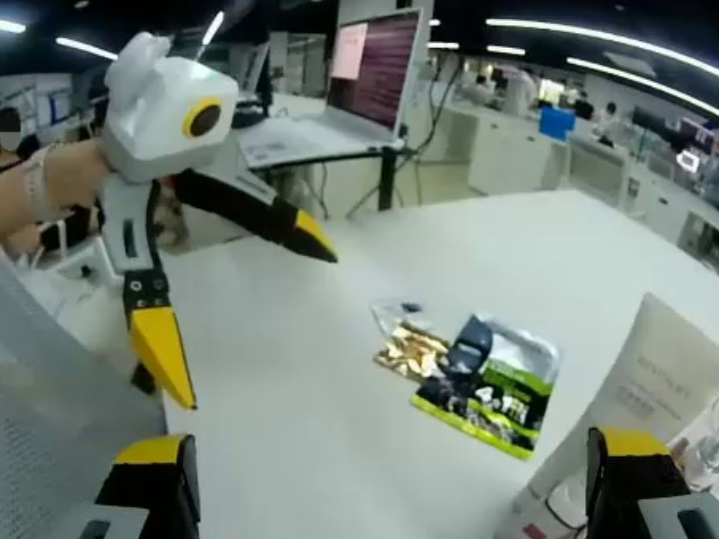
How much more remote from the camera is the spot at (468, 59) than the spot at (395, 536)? roughly 397.2 cm
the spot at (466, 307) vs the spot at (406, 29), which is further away the spot at (406, 29)
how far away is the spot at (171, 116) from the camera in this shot roughly 14.7 cm
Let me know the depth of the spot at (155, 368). roughly 13.1 cm
